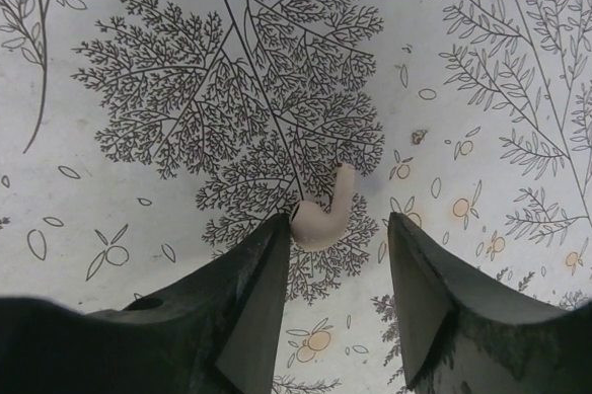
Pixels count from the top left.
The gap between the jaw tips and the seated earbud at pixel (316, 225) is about 0.9 centimeters.
